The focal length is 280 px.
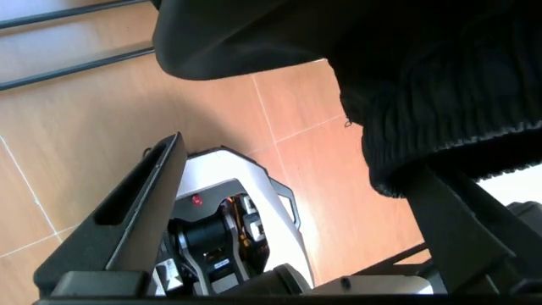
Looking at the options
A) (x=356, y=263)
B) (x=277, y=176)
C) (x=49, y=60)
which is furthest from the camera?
(x=356, y=263)

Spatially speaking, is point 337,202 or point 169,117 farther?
point 337,202

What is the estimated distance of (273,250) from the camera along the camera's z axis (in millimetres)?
909

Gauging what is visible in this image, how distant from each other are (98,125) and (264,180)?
23.51 inches

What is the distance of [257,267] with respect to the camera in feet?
3.063

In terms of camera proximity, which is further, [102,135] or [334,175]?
[334,175]

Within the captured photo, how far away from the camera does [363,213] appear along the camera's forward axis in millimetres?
1377

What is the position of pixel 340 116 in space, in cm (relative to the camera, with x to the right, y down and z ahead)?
(33.4, -17.0, 128.1)

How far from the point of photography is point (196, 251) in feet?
2.781

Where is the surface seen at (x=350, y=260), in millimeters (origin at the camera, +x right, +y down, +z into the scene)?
(409, 535, 1370)

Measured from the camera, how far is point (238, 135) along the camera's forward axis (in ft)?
3.671

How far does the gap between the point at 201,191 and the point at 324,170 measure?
25.48 inches

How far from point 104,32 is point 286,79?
2.241ft

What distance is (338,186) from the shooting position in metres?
1.311

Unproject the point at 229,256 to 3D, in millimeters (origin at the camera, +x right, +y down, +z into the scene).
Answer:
(-114, 310, 828)

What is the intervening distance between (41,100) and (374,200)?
1.425 metres

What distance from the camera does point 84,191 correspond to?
0.934 metres

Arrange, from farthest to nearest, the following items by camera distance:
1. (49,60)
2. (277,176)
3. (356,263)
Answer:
(356,263)
(277,176)
(49,60)

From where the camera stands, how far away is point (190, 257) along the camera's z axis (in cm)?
82.7

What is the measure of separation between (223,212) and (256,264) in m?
0.211

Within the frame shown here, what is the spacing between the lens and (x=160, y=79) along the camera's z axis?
3.269 ft

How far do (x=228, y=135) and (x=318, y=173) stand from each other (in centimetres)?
45.0

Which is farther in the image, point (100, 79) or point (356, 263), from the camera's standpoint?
point (356, 263)
